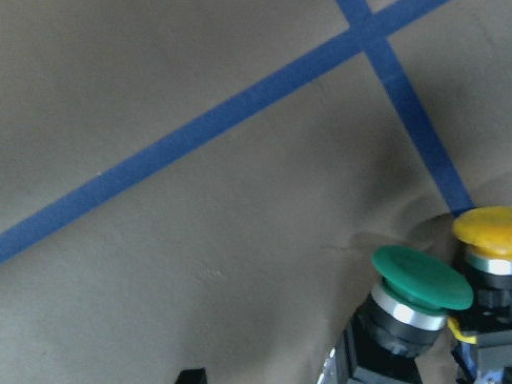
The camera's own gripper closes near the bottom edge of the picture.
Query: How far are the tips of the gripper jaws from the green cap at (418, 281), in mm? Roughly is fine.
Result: Around 37 millimeters
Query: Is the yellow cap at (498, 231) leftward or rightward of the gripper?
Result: Right
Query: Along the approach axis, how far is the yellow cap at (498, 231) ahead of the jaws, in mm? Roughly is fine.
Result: Around 15 millimeters
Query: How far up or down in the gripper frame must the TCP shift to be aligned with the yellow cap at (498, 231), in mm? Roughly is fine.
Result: Up by 46 millimeters
